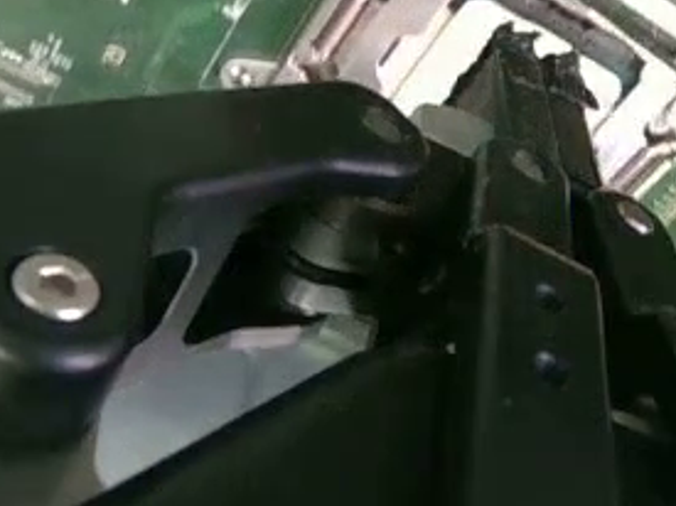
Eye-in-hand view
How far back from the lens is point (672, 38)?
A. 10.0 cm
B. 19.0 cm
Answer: B. 19.0 cm
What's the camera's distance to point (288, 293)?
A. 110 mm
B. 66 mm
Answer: A. 110 mm
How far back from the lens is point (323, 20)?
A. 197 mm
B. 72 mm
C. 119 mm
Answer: A. 197 mm
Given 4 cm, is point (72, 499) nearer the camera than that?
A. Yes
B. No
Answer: B. No
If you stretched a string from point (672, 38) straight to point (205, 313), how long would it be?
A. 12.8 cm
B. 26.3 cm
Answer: A. 12.8 cm
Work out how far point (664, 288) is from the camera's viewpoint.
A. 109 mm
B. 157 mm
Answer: A. 109 mm
